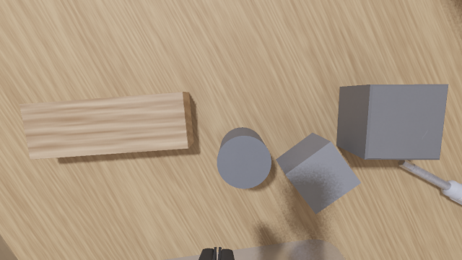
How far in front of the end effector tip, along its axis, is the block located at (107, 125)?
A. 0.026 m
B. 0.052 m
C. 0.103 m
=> C
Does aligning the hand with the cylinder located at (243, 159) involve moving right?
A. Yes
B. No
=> A
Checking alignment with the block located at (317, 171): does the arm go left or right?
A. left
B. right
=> B
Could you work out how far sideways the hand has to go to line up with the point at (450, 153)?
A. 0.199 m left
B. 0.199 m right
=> B
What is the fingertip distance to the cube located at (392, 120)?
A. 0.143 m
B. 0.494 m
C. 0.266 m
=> A
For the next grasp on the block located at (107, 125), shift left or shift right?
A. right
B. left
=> B
